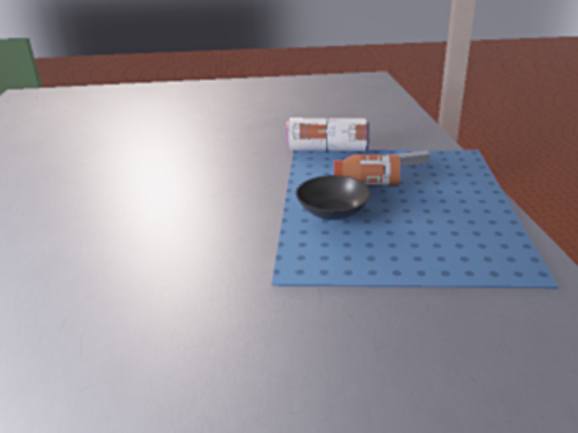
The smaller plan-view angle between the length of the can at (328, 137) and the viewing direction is 84°.
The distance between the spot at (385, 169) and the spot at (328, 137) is 6 in.
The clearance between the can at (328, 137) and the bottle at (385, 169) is 3 in.
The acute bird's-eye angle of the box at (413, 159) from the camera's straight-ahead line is 80°.
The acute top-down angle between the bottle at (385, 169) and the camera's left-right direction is 4°.
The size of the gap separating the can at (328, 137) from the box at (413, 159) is 2 in.
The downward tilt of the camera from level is 31°.
